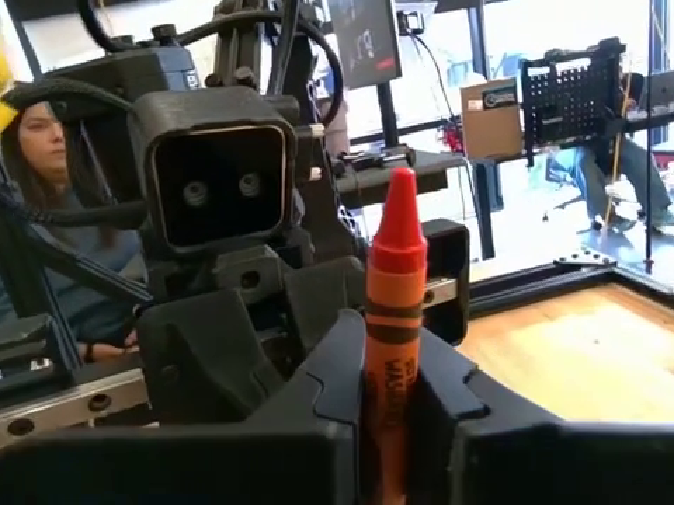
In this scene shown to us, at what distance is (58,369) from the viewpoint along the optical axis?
13.6cm

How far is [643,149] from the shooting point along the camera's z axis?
261.7 centimetres

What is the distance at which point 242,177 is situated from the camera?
0.154m

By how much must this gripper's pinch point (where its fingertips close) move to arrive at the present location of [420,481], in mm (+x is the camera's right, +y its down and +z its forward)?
(3, 20, -33)

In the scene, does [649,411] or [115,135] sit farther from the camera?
[649,411]

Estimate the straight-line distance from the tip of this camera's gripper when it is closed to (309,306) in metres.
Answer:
0.036

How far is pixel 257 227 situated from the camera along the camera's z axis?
168 mm

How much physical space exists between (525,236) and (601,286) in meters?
2.676

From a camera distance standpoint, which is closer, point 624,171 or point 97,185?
point 97,185

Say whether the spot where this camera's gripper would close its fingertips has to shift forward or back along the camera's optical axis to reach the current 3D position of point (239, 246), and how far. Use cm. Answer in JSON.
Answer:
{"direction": "forward", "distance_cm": 5.6}

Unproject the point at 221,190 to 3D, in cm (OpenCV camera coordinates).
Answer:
(-3.9, -2.1, 15.2)

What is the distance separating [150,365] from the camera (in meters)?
0.125

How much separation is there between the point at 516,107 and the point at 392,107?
102.4cm

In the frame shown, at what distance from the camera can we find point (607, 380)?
1.456 feet

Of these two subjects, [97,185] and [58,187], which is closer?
[97,185]

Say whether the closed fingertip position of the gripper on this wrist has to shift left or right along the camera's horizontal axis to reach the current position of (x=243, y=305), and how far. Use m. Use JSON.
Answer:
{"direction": "left", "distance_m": 0.038}

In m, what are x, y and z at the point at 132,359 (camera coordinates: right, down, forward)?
(-0.067, 0.035, 0.149)

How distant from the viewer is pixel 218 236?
0.162 metres

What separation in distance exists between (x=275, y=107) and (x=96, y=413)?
0.114 meters

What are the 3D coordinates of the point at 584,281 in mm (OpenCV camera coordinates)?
(343, 40, 627)

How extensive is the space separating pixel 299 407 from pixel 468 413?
2.3cm

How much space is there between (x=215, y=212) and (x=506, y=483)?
0.129 m

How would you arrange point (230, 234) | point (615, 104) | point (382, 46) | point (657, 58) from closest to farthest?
point (230, 234) < point (382, 46) < point (615, 104) < point (657, 58)

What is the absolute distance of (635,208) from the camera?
282.7 cm

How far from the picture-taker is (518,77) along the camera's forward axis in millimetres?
2068

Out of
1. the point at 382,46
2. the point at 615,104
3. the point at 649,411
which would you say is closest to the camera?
the point at 649,411

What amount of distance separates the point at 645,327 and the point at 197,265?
54.3cm
